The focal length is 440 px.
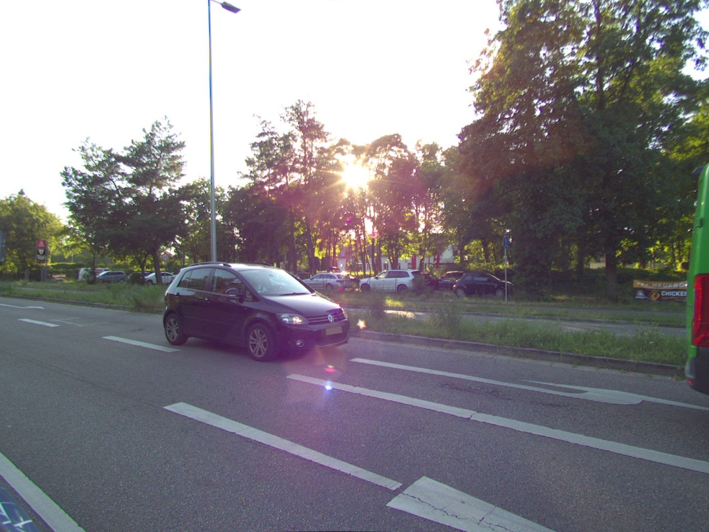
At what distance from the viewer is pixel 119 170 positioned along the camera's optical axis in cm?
3936

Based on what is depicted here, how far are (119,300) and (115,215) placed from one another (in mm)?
23993

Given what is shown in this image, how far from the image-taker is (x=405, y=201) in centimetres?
4588

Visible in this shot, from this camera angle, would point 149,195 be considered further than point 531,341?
Yes

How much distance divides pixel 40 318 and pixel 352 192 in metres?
34.9

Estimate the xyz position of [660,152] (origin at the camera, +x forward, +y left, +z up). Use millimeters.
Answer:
(18323, -12303, 4459)

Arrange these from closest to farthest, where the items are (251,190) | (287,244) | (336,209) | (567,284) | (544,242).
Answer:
(544,242) → (567,284) → (336,209) → (251,190) → (287,244)

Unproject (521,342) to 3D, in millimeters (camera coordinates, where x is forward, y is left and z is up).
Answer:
(7573, -2813, -1245)

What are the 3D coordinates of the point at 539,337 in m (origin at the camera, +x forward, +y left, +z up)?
(7.65, -3.13, -1.19)

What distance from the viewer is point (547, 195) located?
19.4 meters

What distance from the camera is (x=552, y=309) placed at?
2023cm

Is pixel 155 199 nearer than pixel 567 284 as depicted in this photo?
No

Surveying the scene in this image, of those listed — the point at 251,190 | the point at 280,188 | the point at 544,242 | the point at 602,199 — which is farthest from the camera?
the point at 251,190

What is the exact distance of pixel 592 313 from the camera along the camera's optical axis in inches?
676

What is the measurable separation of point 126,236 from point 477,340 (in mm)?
34023

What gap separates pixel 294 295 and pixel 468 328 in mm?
3468

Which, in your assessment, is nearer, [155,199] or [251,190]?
[155,199]

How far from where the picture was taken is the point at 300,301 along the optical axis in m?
7.32

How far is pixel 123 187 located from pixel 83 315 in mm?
28689

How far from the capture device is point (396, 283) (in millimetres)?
30489

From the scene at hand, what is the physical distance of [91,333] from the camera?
407 inches

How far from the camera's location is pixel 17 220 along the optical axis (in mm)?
65714

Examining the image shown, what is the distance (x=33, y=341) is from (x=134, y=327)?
2.42m
